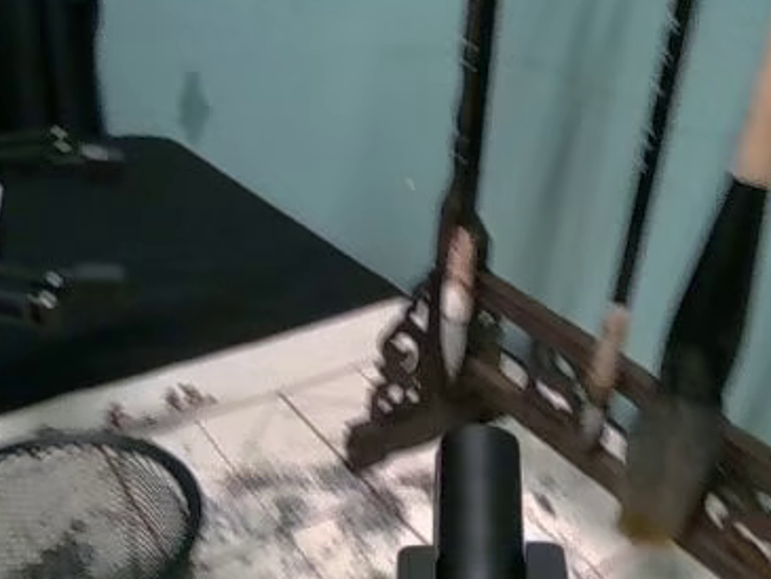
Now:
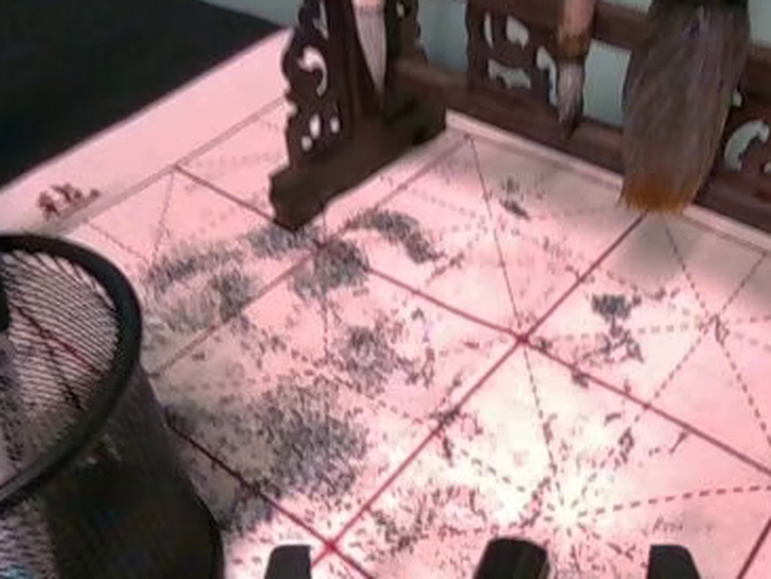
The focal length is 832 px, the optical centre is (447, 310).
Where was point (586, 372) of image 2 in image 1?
out of view
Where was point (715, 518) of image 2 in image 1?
out of view
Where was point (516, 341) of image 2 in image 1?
out of view
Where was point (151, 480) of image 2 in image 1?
out of view
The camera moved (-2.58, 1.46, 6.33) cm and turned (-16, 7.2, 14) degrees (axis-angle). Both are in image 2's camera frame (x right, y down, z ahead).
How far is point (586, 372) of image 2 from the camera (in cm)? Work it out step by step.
In image 1: out of view, so can't triangulate
Estimated depth ≈ 28.8 cm
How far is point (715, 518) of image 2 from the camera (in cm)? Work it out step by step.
In image 1: out of view, so can't triangulate
Estimated depth ≈ 24.5 cm
